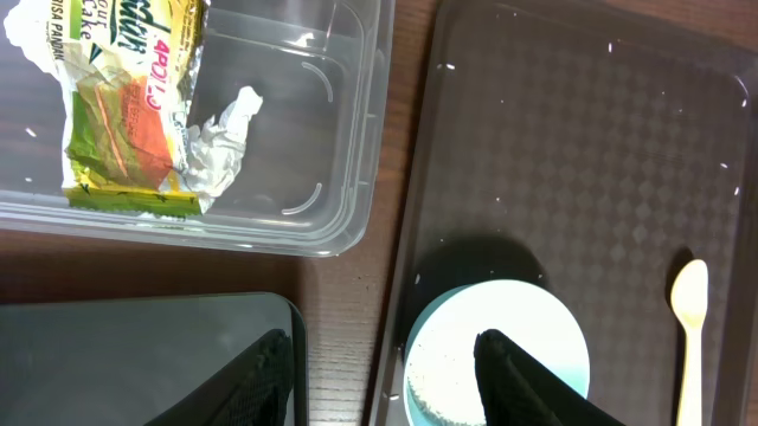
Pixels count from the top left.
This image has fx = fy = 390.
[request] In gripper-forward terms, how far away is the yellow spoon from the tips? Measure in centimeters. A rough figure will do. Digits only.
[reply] 17
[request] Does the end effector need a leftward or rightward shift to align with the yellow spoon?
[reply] right
